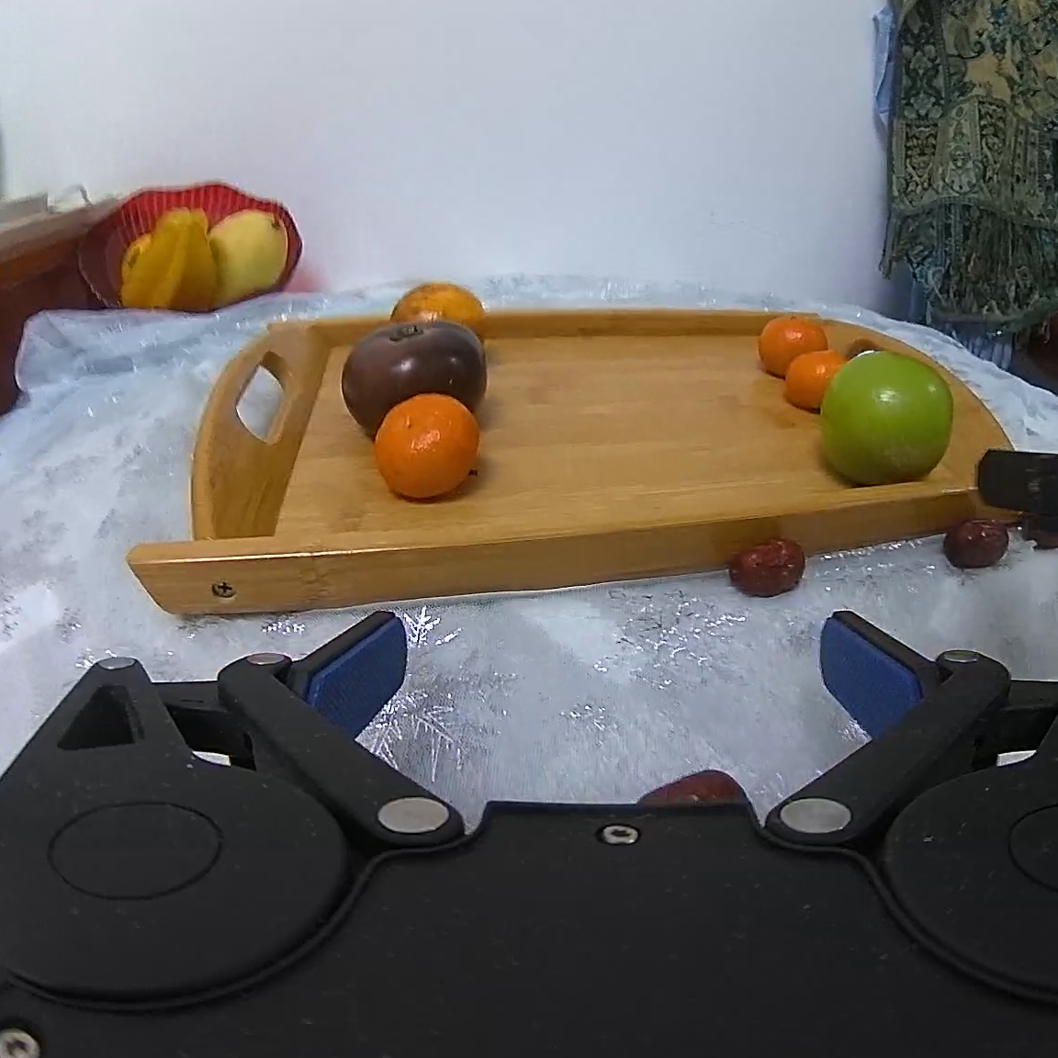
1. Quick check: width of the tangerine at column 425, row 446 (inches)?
Approx. 1.6 in.
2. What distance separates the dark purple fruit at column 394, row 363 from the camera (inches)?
Approx. 11.1 in.
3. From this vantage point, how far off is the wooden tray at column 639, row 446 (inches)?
Approx. 12.4 in.
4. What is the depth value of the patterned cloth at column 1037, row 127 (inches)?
Approx. 28.4 in.
